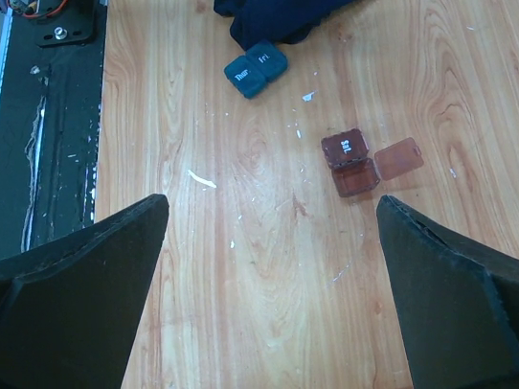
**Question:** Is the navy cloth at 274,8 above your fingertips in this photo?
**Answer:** yes

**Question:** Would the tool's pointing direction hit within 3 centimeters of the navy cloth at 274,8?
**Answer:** no

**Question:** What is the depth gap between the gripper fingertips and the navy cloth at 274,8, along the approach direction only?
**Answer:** ~26.6 centimeters

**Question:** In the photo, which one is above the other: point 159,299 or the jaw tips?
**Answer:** the jaw tips

